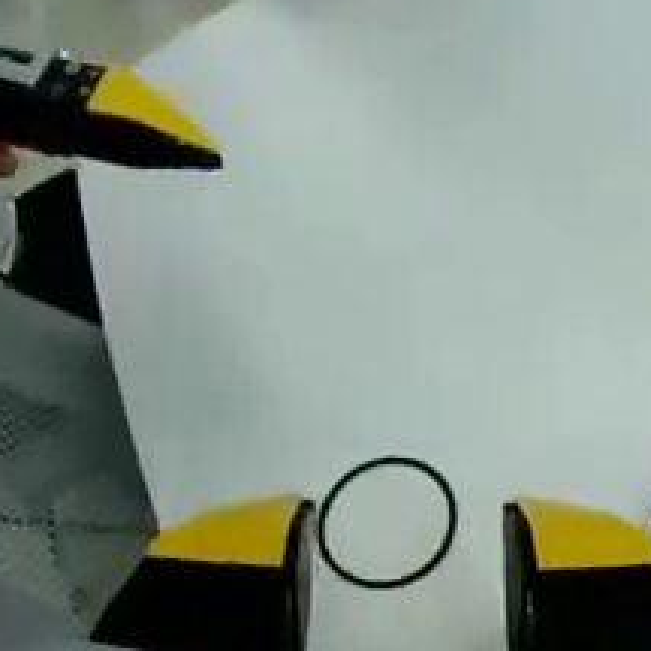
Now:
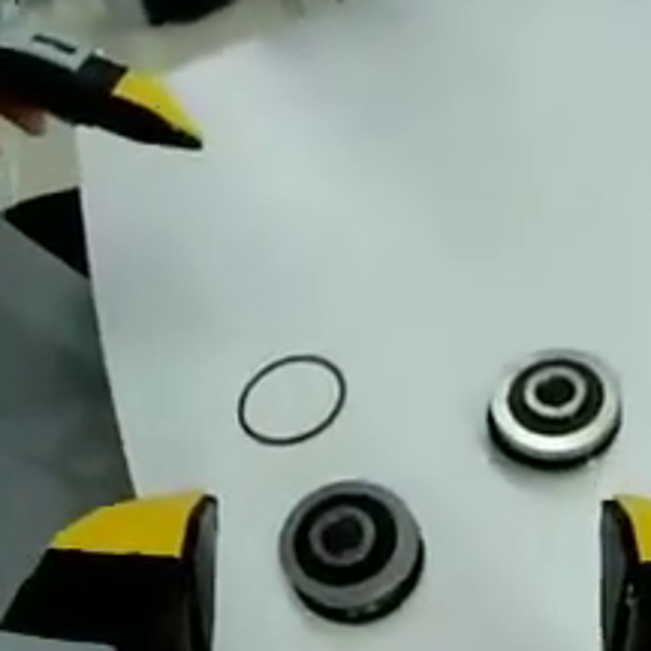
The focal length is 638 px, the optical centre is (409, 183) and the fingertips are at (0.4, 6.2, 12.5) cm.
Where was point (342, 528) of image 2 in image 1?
out of view
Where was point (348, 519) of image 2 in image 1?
out of view
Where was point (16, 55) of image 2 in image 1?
out of view
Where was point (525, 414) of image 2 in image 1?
out of view
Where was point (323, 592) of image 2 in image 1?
out of view
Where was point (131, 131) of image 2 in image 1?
[126, 155]
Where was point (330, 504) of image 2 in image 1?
out of view
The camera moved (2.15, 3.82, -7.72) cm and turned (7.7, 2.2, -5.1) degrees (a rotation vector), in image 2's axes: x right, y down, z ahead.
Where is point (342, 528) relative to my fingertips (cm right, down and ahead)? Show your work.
Match in image 1: out of view, so can't triangulate
Depth by eye ~ 16.4 cm
Right of the camera ~ -1.9 cm
Down from the camera ~ 9.9 cm
Offset = (right, down, depth) - fingertips = (-1.9, 9.9, 16.4) - (0.4, 6.2, 12.5) = (-2.3, 3.7, 3.9) cm
Between the fingers? no
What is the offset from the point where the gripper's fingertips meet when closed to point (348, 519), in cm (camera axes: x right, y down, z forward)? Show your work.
Match in image 1: out of view, so can't triangulate
Depth by eye ~ 16.7 cm
Right of the camera ~ -1.8 cm
Down from the camera ~ 9.8 cm
Offset = (right, down, depth) - fingertips = (-1.8, 9.8, 16.7) - (0.4, 6.2, 12.5) = (-2.2, 3.6, 4.2) cm
Between the fingers? no
